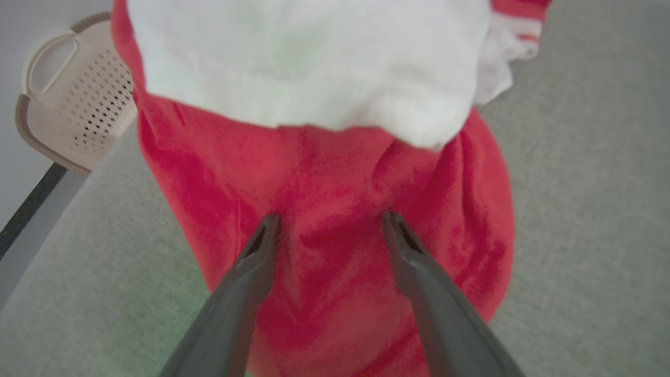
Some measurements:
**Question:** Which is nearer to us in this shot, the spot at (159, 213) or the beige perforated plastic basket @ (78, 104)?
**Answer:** spot at (159, 213)

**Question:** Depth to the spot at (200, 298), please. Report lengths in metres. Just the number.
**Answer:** 0.119

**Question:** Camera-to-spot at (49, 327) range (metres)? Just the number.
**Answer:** 0.116

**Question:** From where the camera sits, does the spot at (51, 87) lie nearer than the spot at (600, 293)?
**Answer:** nope

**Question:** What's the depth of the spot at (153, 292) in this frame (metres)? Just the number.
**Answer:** 0.120

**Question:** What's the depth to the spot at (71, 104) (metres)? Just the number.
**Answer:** 0.417

